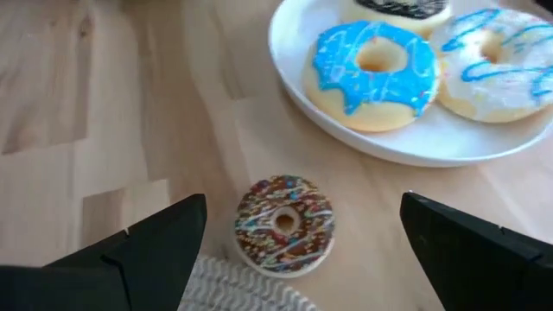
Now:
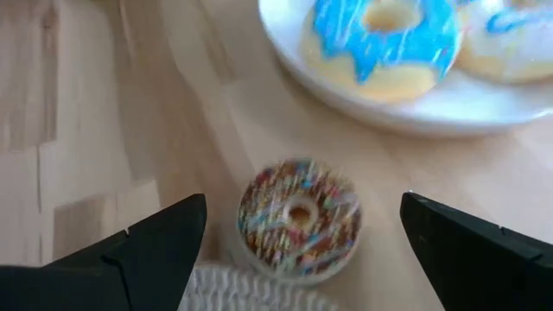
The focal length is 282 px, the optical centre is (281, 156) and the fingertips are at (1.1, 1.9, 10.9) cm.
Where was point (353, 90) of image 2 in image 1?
[342, 119]
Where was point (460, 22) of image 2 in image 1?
[439, 69]
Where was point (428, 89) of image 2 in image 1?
[407, 124]
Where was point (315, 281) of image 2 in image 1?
[291, 276]
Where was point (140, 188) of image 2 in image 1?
[154, 187]
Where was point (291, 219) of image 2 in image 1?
[277, 224]
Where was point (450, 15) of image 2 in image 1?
[431, 63]
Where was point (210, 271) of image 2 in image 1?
[207, 260]
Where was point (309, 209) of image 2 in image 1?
[293, 217]
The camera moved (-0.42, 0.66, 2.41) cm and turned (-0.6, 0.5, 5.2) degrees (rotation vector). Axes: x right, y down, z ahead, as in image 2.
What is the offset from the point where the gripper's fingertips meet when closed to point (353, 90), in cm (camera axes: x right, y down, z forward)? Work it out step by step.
In image 1: (342, 119)
Lens distortion: small
Without the rotation = (342, 119) rotated by (0.6, -0.5, -5.2) degrees = (336, 111)
Shift in y = 111 - 90 = 21 px
Pixels from centre = 111 - 156 = -45 px
Depth = (focal length * move down - pixels from centre * move ahead) / shift = (282 * 0.66 - (-45) * 2.41) / 21 = (186.12 - (-108.45)) / 21 = 294.57 / 21 = 14.0 cm
Right of the camera = (x - centre x) * depth / focal length = (353 - 281) * 14.0 / 282 = 3.6 cm
Down from the camera = (y - centre y) * depth / focal length = (90 - 156) * 14.0 / 282 = -3.3 cm
From the fingertips = (right, down, depth) - fingertips = (3.6, -3.3, 14.0) - (1.1, 1.9, 10.9) = (2.5, -5.2, 3.1) cm
Between the fingers? no
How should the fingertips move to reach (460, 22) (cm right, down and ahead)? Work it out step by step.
In image 1: (439, 69)
Lens distortion: small
Without the rotation = (439, 69) rotated by (0.6, -0.5, -5.2) degrees = (428, 52)
Shift in x = 428 - 460 = -32 px
Pixels from centre = 428 - 281 = 147 px
Depth = (focal length * move right - pixels from centre * move ahead) / shift = (282 * (-0.42) - 147 * 2.41) / (-32) = (-118.44 - 354.27) / (-32) = -472.71 / (-32) = 14.8 cm
Right of the camera = (x - centre x) * depth / focal length = (460 - 281) * 14.8 / 282 = 9.4 cm
Down from the camera = (y - centre y) * depth / focal length = (22 - 156) * 14.8 / 282 = -7.0 cm
From the fingertips = (right, down, depth) - fingertips = (9.4, -7.0, 14.8) - (1.1, 1.9, 10.9) = (8.3, -8.9, 3.9) cm
Between the fingers? no
